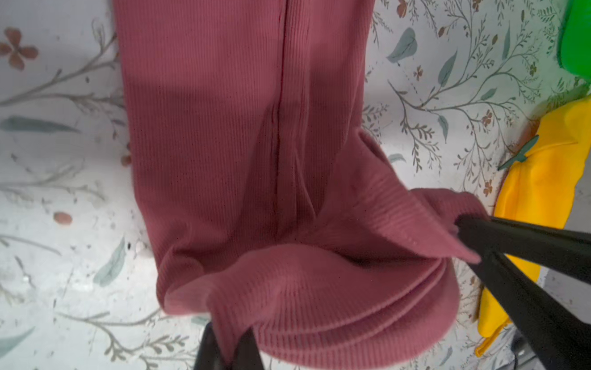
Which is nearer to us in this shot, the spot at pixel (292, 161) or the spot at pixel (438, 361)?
the spot at pixel (292, 161)
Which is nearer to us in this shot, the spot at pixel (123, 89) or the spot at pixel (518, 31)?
the spot at pixel (123, 89)
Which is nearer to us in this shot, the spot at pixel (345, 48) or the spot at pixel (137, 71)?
the spot at pixel (137, 71)
